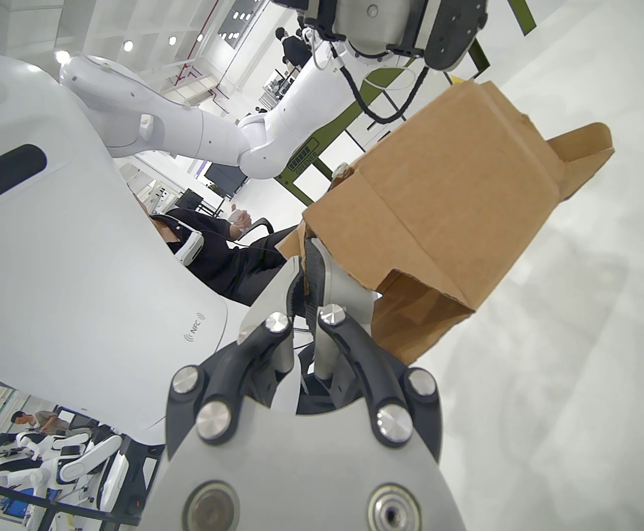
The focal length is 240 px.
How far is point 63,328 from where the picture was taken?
20.7 cm

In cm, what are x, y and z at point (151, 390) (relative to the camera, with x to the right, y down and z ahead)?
(-17.3, 14.8, 26.3)

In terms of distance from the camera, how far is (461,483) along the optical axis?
0.669ft

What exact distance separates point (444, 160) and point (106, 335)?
315 millimetres

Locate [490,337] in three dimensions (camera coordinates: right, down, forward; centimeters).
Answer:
(20.0, 8.7, 24.8)

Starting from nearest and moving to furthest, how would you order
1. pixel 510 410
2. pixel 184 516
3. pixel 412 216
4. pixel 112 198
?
pixel 184 516 → pixel 412 216 → pixel 510 410 → pixel 112 198

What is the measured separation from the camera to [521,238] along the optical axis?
111 millimetres

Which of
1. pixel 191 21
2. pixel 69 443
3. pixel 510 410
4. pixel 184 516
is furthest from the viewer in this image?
pixel 191 21

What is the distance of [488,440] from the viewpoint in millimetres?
206

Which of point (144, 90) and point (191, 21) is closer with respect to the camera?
point (144, 90)

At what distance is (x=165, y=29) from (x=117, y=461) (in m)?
7.088

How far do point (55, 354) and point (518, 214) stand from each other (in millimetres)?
362

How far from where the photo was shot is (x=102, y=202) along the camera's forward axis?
0.802ft

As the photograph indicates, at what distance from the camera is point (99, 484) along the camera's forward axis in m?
1.874

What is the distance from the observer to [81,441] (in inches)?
82.81

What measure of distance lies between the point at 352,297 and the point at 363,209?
0.036 m

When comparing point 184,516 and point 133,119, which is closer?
point 184,516

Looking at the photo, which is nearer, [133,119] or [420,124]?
[420,124]

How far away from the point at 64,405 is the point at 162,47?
23.865 ft

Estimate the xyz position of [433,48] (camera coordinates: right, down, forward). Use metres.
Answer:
(0.092, -0.152, 0.160)

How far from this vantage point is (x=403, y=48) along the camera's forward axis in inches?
7.12

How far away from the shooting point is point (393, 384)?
63 mm

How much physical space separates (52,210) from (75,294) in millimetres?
77
